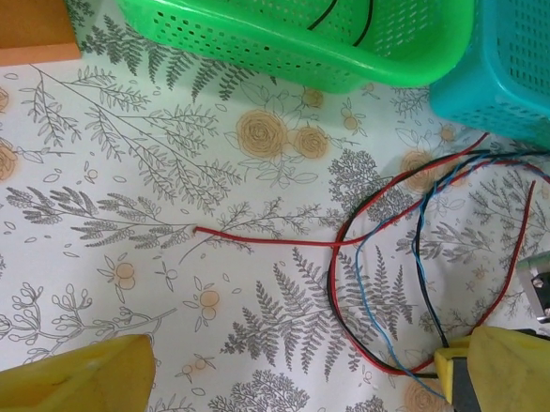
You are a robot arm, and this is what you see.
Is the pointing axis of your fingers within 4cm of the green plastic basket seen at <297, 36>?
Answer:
No
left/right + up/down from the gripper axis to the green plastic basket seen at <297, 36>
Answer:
The in-plane displacement from the gripper axis to the green plastic basket seen at <297, 36> amounts to 0.6cm to the left and 7.3cm up.
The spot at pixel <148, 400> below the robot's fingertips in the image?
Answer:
Yes.
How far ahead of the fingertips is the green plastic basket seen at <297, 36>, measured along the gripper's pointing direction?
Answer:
The green plastic basket seen at <297, 36> is 15.1cm ahead.
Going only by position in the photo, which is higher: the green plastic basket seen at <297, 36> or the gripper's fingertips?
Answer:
The green plastic basket seen at <297, 36> is higher in the photo.
